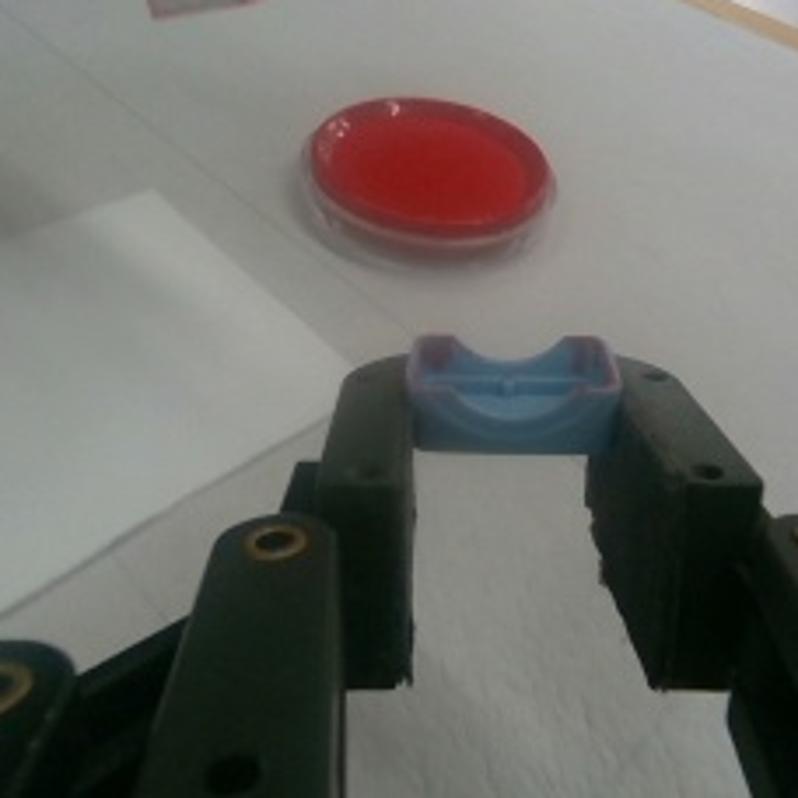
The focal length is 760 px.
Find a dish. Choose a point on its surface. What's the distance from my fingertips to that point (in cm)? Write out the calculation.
Where the fingertips would meet: pixel (496, 421), depth ≈ 11.2 cm
Dish: pixel (432, 169), depth ≈ 23.7 cm
Ahead = object depth − fingertip depth = 23.7 − 11.2 = 12.5 cm
Right of the fingertips ≈ -1.0 cm
Down from the fingertips ≈ -7.1 cm
Distance = √(ahead² + right² + down²) = √(12.5² + (-1.0)² + (-7.1)²) = 14.4 cm
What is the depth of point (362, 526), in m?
0.07
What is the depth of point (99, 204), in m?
0.22
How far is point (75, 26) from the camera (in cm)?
30.1
